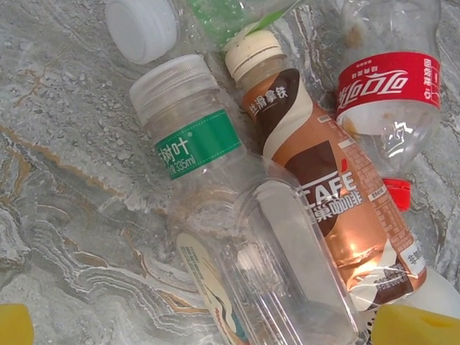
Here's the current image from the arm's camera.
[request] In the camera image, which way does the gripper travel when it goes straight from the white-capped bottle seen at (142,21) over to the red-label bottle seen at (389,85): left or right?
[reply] right
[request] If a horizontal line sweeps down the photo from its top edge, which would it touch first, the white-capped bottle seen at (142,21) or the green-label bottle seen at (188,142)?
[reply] the white-capped bottle
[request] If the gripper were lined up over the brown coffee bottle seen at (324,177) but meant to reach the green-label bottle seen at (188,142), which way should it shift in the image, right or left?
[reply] left
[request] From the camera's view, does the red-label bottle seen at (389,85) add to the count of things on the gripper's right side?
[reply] yes
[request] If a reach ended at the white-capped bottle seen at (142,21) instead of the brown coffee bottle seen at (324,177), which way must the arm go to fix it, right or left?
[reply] right
